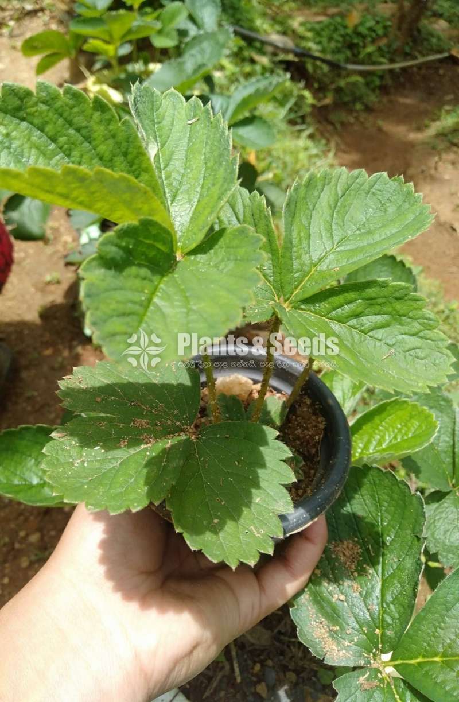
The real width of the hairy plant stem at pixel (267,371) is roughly 3 mm.
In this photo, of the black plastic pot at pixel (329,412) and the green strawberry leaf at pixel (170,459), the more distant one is the black plastic pot.
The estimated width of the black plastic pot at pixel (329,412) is 93 mm.
